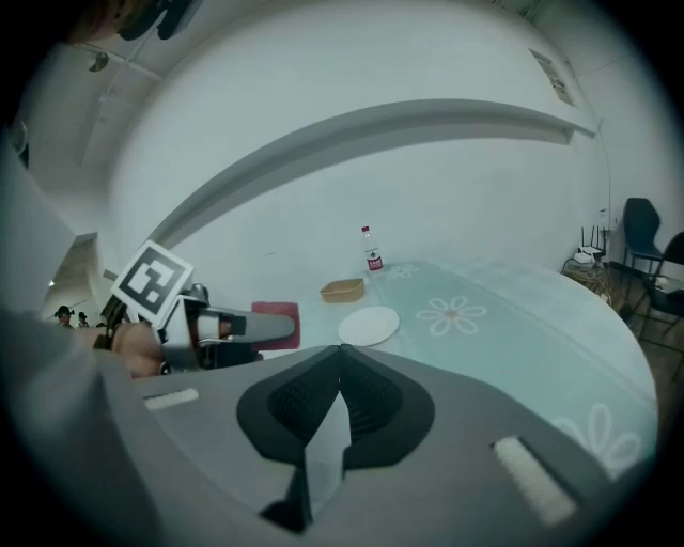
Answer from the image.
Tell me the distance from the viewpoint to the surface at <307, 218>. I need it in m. 0.790 metres
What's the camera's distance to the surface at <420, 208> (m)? 0.717 metres
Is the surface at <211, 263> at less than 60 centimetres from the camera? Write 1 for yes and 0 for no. 0
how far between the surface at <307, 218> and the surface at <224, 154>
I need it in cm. 54.1 centimetres
